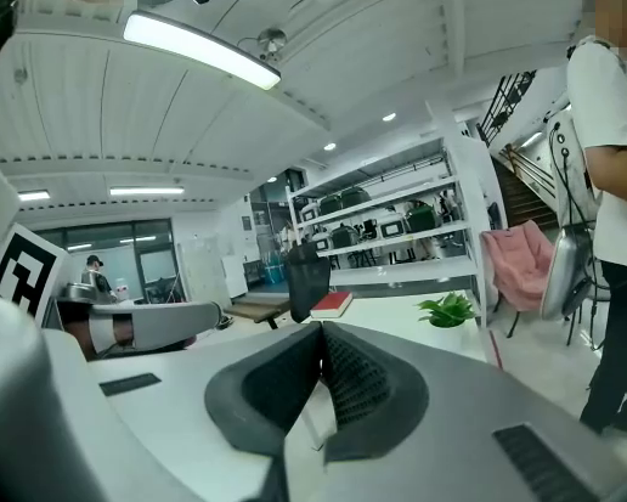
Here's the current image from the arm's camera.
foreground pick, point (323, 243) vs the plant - The plant
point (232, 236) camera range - 5.14 meters
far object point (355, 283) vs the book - Point (355, 283)
